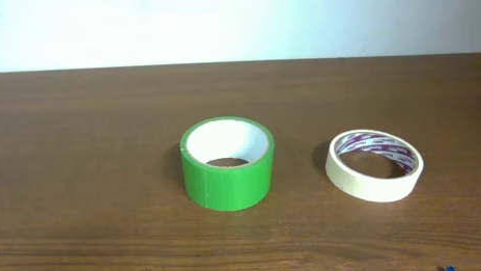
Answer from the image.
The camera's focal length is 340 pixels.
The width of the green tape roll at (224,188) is 8 centimetres.
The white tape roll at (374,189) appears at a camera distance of 32 centimetres.
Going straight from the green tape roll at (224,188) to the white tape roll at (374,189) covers 14 centimetres.
